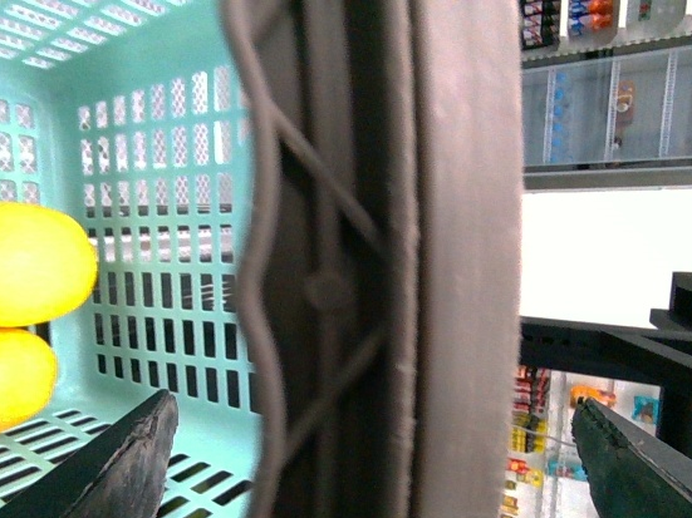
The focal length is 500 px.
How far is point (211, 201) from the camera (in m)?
0.280
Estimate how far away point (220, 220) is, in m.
0.282
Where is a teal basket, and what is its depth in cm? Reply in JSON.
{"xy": [93, 109], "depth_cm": 30.7}
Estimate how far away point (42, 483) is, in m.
0.072
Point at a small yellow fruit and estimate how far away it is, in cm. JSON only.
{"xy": [11, 264], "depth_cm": 24.5}
